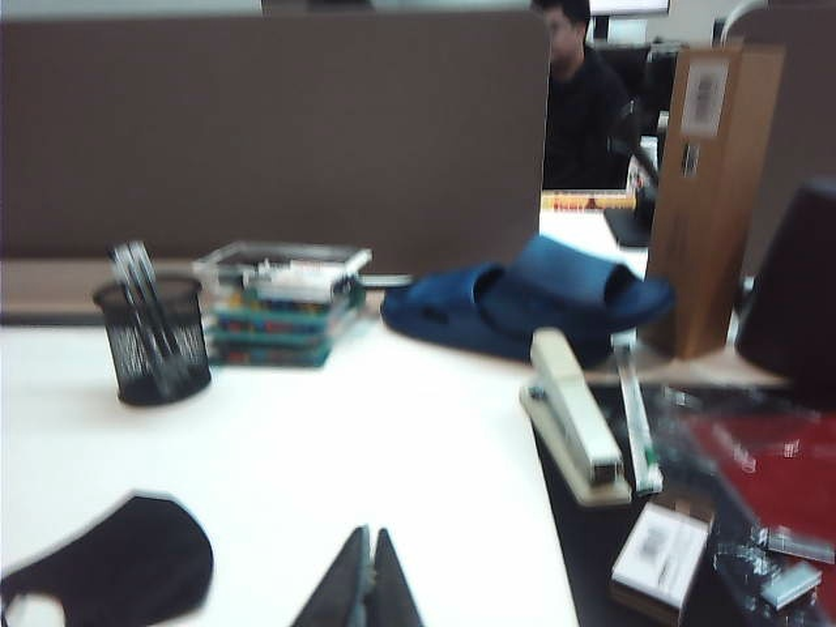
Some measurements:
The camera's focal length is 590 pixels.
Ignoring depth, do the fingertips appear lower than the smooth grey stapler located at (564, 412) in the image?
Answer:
yes
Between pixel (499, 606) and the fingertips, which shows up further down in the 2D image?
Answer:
pixel (499, 606)
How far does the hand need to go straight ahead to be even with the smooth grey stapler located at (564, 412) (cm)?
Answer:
28.2 centimetres
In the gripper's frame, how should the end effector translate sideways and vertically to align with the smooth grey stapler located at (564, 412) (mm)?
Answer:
right by 108 millimetres, down by 216 millimetres
